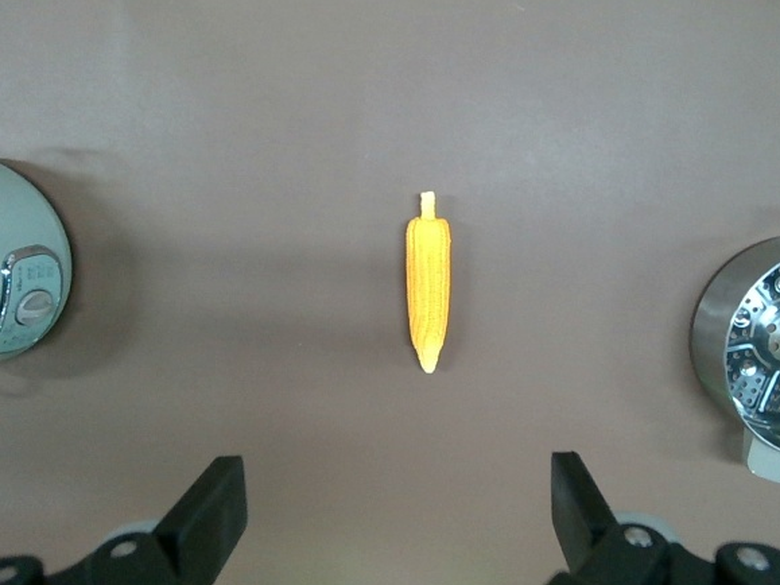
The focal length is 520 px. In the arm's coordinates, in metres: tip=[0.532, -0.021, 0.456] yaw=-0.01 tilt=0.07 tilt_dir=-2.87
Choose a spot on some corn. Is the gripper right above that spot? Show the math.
Corn: pixel (427, 281)
Where the gripper would land: (445, 272)
Gap right in the image: about -0.019 m
Gap up in the image: about -0.009 m
Image right, in the arm's axes = (cos(yaw), sin(yaw)) = (cos(-0.01), sin(-0.01)) = (1.000, -0.010)
Image up, in the arm's axes = (-sin(yaw), cos(yaw)) = (0.010, 1.000)
Move = gap right * image right + gap up * image up = -0.019 * (1.000, -0.010) + (-0.009) * (0.010, 1.000) = (-0.019, -0.009) m
Target = tip + move = (0.532, -0.021) + (-0.019, -0.009) = (0.513, -0.030) m
Distance to move = sqrt((-0.019)^2 + (-0.009)^2) = 0.021 m
Lined up (within 0.02 m)? 0.021 >= 0.02, so no
